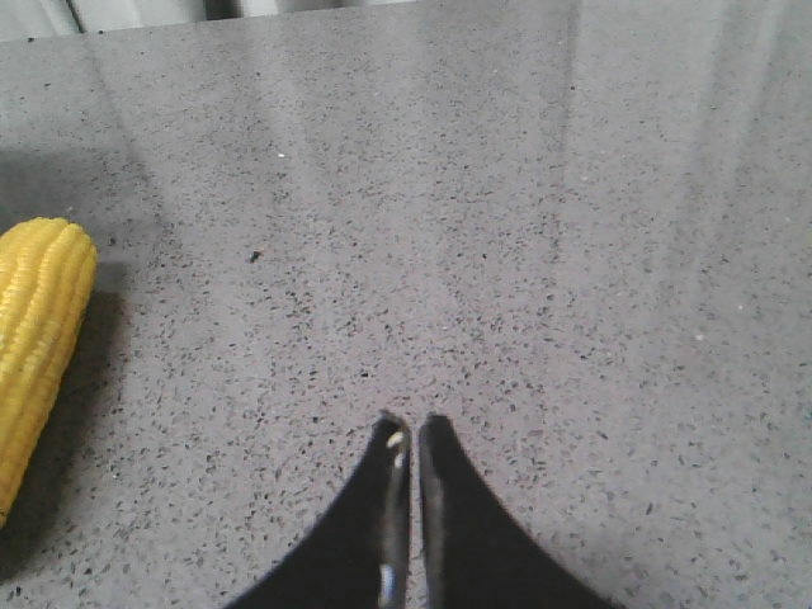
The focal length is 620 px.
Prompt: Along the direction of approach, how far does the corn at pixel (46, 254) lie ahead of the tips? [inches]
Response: Still 5.9 in.

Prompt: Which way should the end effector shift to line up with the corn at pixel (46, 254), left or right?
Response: Easy: left.

